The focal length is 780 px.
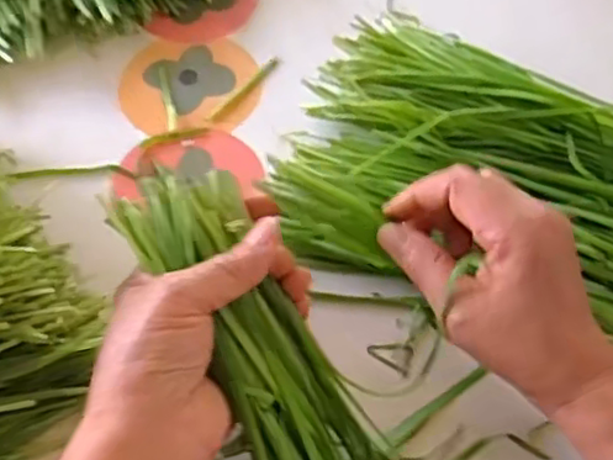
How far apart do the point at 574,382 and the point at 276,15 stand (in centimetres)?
36.7

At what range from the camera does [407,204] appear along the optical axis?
37.6 cm

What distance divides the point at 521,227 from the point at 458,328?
53mm

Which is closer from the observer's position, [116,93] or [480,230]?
[480,230]

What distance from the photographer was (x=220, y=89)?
54.4cm

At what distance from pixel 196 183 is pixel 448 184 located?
12.0 cm

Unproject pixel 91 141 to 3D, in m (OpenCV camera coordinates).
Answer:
(-0.137, -0.056, 0.514)

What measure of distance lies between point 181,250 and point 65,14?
0.267 metres

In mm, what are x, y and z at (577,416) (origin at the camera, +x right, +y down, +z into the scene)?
(121, 83, 340)

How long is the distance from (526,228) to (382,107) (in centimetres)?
16.2

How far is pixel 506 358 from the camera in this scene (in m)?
0.344

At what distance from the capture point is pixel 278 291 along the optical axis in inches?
14.87

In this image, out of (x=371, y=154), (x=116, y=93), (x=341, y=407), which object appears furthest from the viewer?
(x=116, y=93)

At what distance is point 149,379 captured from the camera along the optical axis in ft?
1.036

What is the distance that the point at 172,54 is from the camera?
0.560 meters

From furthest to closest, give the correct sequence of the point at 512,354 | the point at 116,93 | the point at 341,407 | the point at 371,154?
the point at 116,93
the point at 371,154
the point at 341,407
the point at 512,354

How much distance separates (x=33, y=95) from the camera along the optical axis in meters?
0.538

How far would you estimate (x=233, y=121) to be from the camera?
0.527 meters

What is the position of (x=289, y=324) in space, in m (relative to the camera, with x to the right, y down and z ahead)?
(-0.008, 0.046, 0.376)

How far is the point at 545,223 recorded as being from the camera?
34.7 cm

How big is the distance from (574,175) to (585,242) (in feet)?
0.146

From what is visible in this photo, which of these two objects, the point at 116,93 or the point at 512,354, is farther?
the point at 116,93
